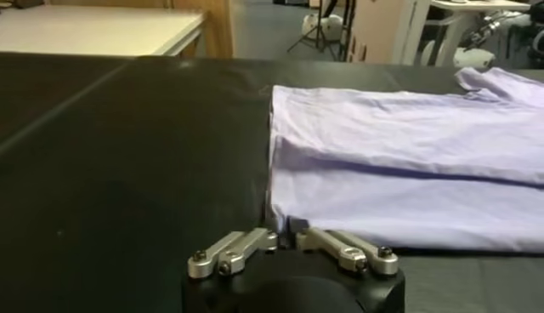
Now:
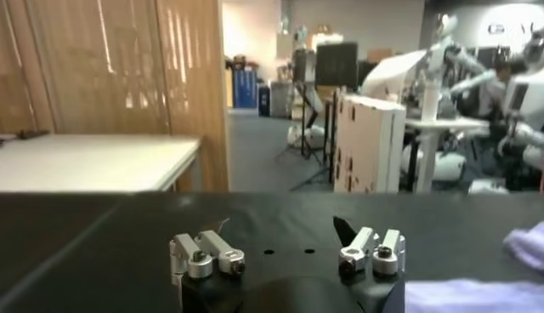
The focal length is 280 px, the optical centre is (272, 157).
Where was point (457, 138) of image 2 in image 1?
[491, 27]
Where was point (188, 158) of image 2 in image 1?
[191, 32]
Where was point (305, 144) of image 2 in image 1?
[320, 34]
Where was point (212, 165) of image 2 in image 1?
[217, 44]
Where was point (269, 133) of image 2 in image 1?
[282, 23]
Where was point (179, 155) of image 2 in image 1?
[181, 26]
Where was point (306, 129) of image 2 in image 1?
[323, 18]
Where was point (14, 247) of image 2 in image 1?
[31, 94]
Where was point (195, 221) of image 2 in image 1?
[194, 80]
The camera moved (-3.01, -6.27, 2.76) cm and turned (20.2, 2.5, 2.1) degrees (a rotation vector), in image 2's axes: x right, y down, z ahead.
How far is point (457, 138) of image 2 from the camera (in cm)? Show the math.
Match in image 1: (491, 27)
Lens distortion: small
Without the rotation = (491, 27) rotated by (-20.2, -2.5, -2.1) degrees = (451, 129)
Disparity in y = 129 - 138 = -9 px, too small to triangulate
Depth by eye ≈ 200.9 cm
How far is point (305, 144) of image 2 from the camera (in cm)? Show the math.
Match in image 1: (320, 34)
Lens distortion: small
Without the rotation = (320, 34) rotated by (-20.2, -2.5, -2.1) degrees = (302, 139)
Disparity in y = 139 - 144 = -5 px, too small to triangulate
Depth by eye ≈ 348.8 cm
